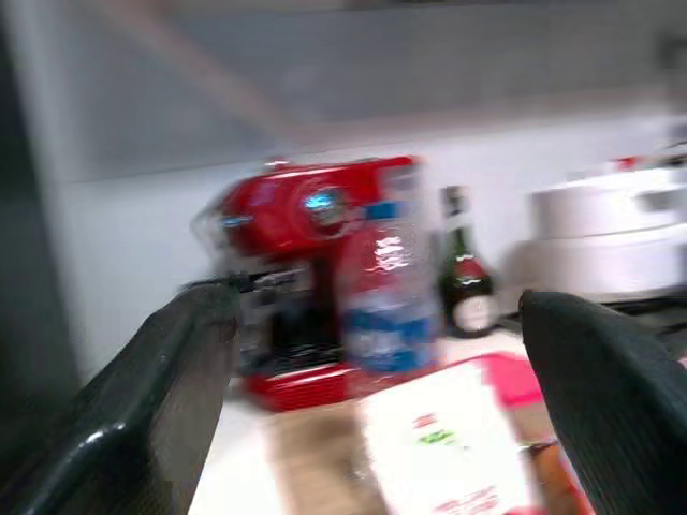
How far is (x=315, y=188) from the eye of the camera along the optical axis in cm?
49.2

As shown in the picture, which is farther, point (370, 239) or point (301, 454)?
point (301, 454)

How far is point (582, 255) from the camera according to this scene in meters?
0.60

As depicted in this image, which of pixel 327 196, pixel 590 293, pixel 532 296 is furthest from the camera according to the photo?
pixel 590 293

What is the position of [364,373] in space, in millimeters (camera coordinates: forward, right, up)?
(297, 13, -76)

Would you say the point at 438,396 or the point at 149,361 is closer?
the point at 149,361

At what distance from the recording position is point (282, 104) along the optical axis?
0.76 meters

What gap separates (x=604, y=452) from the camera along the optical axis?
6.8 cm

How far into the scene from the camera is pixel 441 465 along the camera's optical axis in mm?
214

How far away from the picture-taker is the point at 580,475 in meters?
0.07

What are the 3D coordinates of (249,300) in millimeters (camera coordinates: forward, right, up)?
(553, -122, -49)

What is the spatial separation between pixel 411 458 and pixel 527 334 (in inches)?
5.69

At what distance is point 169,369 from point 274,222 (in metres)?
0.43

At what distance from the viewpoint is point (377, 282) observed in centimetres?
28.9

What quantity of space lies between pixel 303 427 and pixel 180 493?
0.41m

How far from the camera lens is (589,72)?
2.736 ft

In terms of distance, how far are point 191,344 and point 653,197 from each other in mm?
652

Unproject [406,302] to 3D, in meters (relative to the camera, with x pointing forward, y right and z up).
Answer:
(0.289, 0.040, -0.027)

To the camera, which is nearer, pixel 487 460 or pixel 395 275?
pixel 487 460

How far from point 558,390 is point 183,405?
6.8 centimetres

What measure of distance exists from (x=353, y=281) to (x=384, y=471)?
124 millimetres

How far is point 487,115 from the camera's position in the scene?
0.80 metres

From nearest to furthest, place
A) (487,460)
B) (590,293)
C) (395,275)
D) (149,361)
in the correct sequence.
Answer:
1. (149,361)
2. (487,460)
3. (395,275)
4. (590,293)
